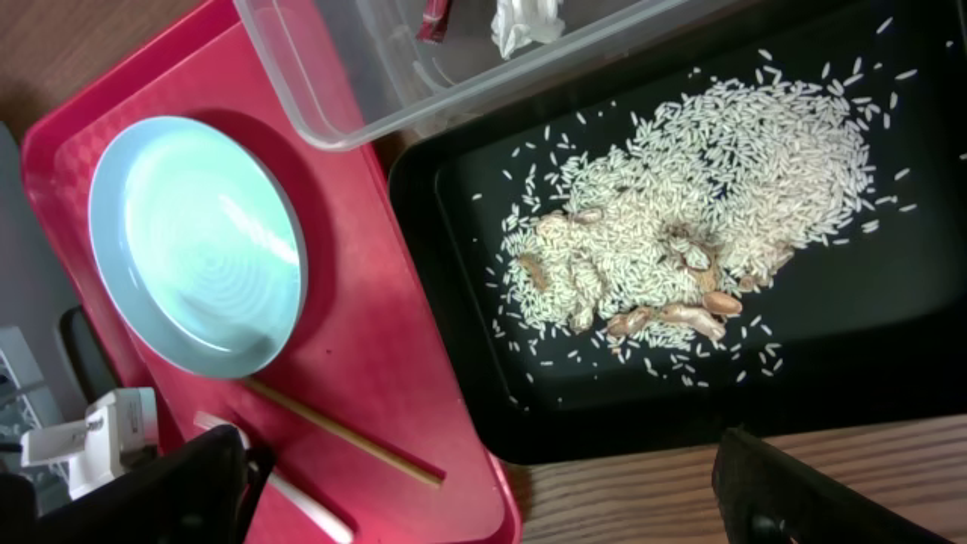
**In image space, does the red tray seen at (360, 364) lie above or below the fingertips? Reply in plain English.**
The red tray seen at (360, 364) appears above the fingertips in the picture.

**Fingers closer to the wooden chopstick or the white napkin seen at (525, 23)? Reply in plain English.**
closer: the white napkin

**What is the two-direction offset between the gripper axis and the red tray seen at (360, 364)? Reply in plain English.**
Shift 8.4 cm left and 12.9 cm down.

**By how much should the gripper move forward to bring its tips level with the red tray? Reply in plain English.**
Looks like 21.0 cm.

